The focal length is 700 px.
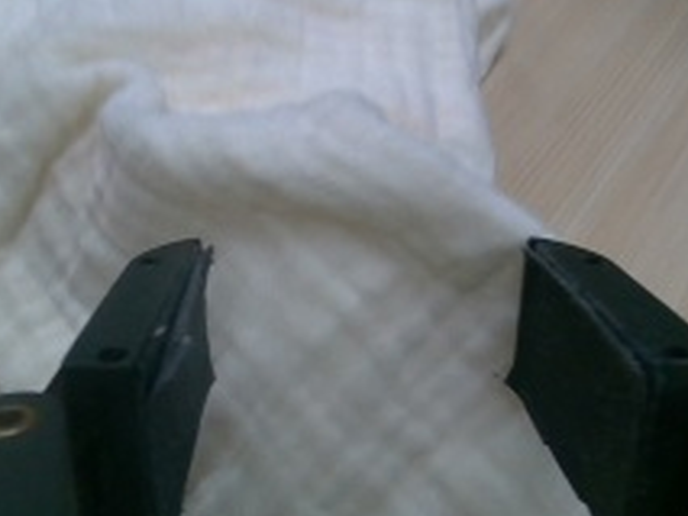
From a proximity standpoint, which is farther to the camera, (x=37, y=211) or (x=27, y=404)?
(x=37, y=211)

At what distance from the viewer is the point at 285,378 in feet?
0.344

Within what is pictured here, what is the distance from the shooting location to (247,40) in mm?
167

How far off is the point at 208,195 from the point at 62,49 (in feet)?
0.222

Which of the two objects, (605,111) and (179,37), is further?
(605,111)

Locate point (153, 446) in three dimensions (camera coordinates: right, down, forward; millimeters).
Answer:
(-20, 20, 72)

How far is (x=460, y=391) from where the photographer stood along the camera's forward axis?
0.103 meters

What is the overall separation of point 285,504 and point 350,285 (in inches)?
1.29

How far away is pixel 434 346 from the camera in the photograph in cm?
10.4

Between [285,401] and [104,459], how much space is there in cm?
3.7

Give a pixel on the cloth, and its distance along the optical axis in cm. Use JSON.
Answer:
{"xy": [260, 233], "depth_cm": 10.7}

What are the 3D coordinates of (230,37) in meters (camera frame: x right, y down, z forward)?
(-0.027, -0.053, 0.167)

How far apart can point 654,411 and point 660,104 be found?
0.205 metres

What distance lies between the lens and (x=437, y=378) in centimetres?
10.4

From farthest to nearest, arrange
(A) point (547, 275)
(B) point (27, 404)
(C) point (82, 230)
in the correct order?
(C) point (82, 230) → (A) point (547, 275) → (B) point (27, 404)

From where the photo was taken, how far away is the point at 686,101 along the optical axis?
0.833ft

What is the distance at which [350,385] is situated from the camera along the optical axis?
0.104 m

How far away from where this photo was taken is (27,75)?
133 mm
